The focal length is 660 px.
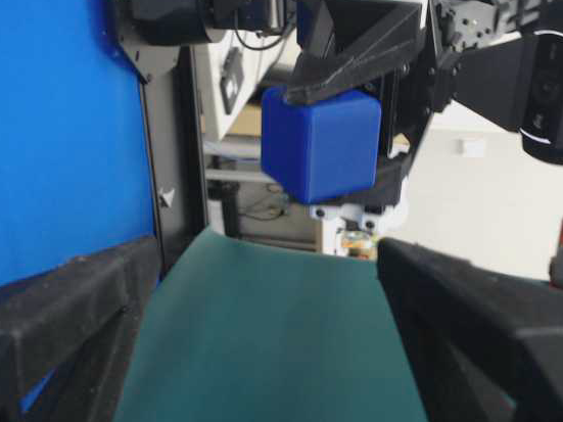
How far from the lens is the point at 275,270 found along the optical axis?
0.914 meters

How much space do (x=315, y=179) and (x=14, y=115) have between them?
1.177ft

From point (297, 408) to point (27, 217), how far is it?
33.1 centimetres

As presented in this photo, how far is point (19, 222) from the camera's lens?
0.561 meters

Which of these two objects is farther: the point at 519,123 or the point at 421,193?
the point at 421,193

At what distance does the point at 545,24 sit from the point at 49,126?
0.419 m

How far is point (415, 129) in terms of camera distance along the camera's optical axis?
1.221ft

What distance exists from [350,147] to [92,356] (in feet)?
0.580

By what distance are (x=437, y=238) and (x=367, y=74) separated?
314.7cm

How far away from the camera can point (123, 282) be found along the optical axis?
129 mm

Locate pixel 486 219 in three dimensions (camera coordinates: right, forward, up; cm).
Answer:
(101.0, 325.8, -4.0)

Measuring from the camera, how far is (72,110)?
2.036 feet

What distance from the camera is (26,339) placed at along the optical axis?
0.091 meters

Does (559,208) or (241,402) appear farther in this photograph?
(559,208)

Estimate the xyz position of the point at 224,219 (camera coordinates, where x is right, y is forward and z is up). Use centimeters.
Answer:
(-24.8, 288.2, -3.6)

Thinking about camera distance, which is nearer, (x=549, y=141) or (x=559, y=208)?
(x=549, y=141)

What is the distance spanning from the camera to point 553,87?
0.359 metres

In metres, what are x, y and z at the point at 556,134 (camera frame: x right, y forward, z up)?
(0.150, 0.363, 0.042)

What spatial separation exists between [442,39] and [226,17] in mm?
352

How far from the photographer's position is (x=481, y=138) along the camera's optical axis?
313.8 cm

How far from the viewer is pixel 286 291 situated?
2.860 feet

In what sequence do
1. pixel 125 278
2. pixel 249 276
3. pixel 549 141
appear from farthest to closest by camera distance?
1. pixel 249 276
2. pixel 549 141
3. pixel 125 278

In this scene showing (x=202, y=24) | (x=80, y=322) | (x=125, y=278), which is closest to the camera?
(x=80, y=322)
